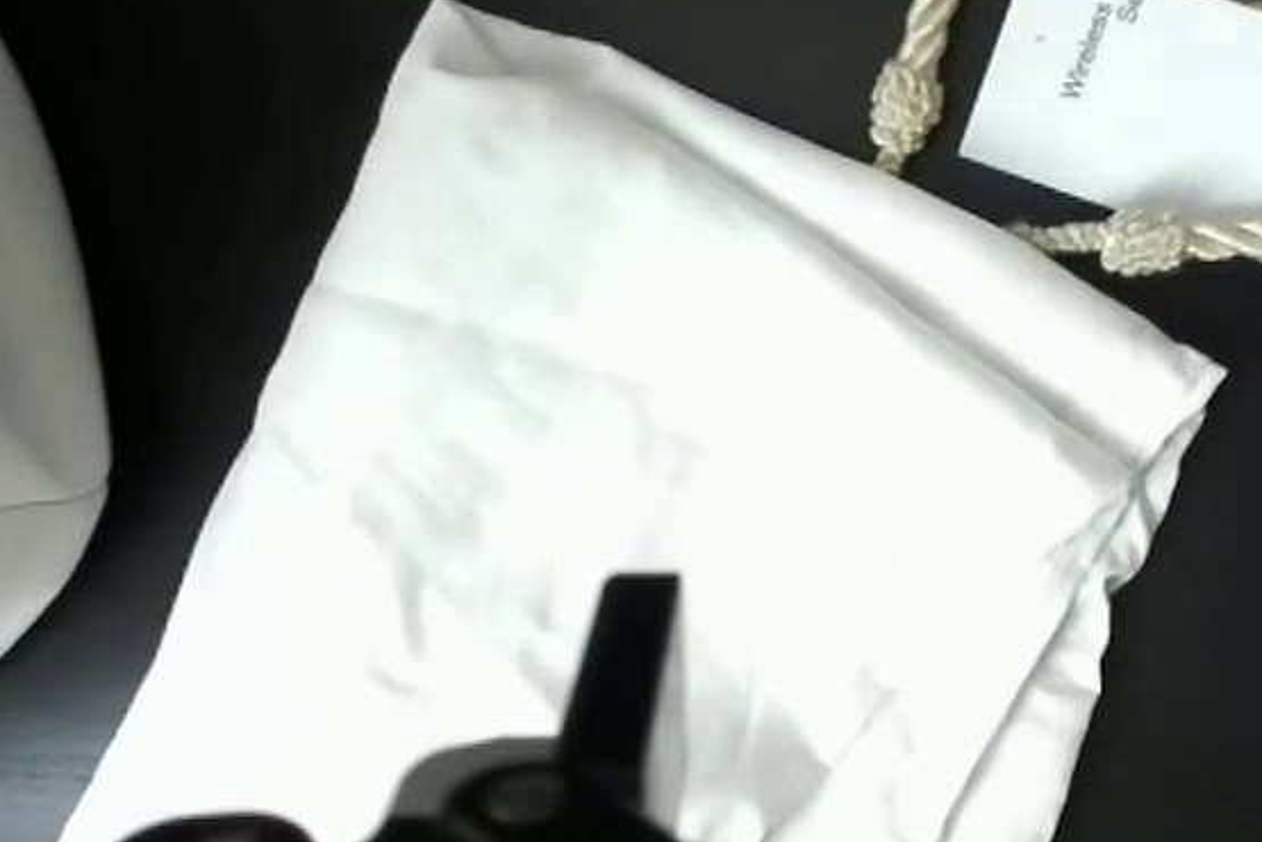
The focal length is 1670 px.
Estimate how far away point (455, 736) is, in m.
0.47
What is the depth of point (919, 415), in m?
0.45
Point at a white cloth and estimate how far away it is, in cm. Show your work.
Pixel: (674, 351)
Opposite edges: (258, 426), (1067, 779)
Apparent size = √((1067 − 258)² + (779 − 426)²) = 883 px
Real size ≈ 25.2 cm
Depth = focal length × real size / apparent size = 1670 × 25.2 / 883 = 47.7 cm
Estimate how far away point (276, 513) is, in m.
0.48
